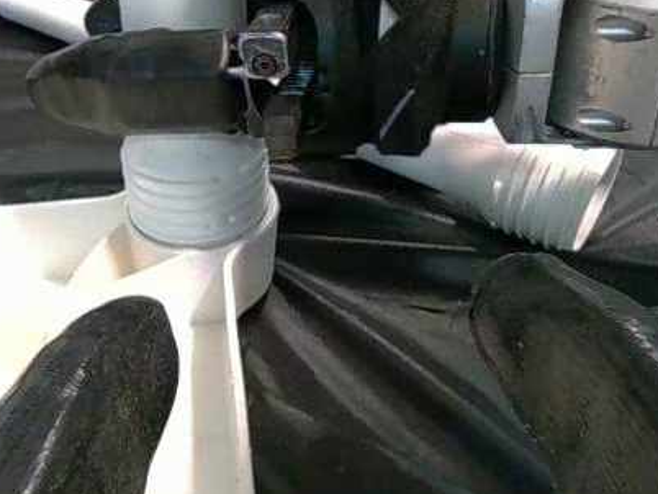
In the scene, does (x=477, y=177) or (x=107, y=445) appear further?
(x=477, y=177)

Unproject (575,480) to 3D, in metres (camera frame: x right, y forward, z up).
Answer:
(0.028, 0.080, -0.027)

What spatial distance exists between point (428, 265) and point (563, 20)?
0.12 m

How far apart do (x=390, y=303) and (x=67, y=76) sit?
0.13m

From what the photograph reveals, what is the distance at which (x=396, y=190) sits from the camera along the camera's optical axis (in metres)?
0.30

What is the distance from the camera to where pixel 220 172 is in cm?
20.6

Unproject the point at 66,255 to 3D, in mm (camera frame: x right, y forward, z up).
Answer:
(-93, 228, -4)

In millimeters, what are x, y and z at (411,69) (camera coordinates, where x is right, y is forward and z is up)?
(21, 171, 45)

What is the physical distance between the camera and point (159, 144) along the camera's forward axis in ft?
0.66

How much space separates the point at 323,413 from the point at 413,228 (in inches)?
3.94

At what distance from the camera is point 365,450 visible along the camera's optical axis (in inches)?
7.71

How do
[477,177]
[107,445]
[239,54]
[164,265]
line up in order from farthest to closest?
[477,177] > [164,265] > [239,54] > [107,445]

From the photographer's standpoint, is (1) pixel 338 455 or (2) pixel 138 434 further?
(1) pixel 338 455

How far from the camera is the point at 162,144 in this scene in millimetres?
201

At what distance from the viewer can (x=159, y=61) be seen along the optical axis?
171mm

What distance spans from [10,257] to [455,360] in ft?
0.51

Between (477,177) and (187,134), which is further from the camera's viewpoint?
(477,177)

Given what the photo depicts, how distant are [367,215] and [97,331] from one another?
0.682 ft

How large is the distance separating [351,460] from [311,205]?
0.12 metres

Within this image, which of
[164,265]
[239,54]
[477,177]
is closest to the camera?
[239,54]

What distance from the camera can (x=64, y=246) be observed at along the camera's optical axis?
0.23 metres

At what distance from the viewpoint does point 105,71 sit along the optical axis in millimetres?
176

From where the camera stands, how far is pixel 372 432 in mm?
200
